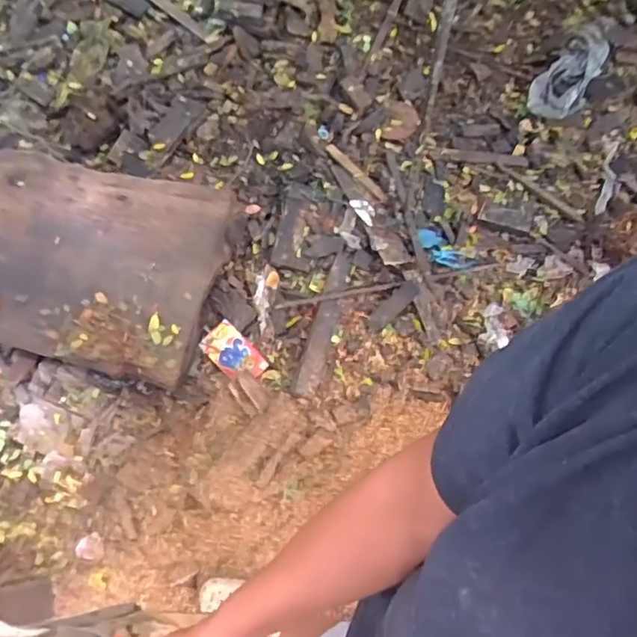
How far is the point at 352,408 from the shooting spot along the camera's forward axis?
134.1 centimetres

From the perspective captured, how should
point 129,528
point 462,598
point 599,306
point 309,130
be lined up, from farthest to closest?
1. point 309,130
2. point 129,528
3. point 462,598
4. point 599,306

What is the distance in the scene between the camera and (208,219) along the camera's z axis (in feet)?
4.302

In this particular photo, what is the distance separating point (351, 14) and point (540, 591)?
169.9 centimetres

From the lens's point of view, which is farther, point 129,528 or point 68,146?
point 68,146

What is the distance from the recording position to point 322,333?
4.573ft

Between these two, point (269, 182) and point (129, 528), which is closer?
point (129, 528)

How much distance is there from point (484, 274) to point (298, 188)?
1.745ft

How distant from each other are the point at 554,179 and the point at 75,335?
4.227ft

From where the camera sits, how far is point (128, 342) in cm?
128.8

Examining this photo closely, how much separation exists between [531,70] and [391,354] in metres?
0.899

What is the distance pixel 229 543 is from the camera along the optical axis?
1263mm

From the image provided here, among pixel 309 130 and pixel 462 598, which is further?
pixel 309 130

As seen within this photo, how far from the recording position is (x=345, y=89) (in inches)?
60.51

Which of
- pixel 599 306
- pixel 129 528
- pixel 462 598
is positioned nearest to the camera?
pixel 599 306

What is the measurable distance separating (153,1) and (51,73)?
37.0cm

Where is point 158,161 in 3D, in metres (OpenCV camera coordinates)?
(-0.436, -0.426, 1.519)

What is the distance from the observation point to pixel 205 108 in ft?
5.003

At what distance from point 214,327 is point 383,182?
0.593 meters

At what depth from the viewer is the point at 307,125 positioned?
150.8cm

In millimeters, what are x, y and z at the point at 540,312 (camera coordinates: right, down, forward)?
(565, -14, 1419)

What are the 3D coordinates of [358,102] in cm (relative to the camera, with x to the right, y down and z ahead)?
(11.1, -60.1, 155.8)

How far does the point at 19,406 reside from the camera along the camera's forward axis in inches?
53.99
